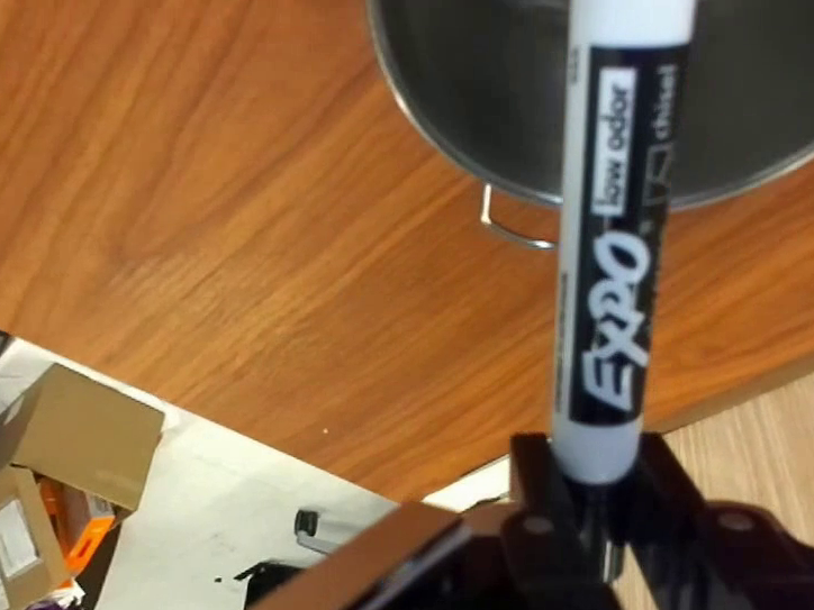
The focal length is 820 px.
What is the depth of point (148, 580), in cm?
247.2
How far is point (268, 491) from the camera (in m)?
1.931
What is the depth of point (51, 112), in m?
0.241
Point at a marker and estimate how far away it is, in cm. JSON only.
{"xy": [632, 25], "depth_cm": 11.1}
